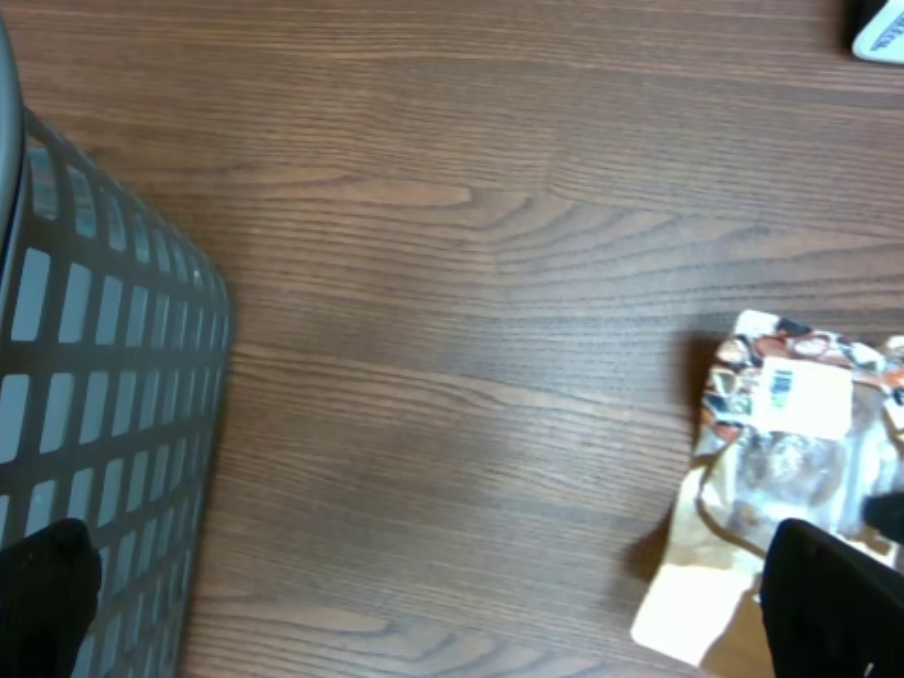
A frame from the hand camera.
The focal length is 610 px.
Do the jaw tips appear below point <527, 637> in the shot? No.
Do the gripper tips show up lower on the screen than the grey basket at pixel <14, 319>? Yes.
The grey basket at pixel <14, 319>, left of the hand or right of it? It's left for the grey basket at pixel <14, 319>.
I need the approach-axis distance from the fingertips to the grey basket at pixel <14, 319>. 0.081 m ahead.
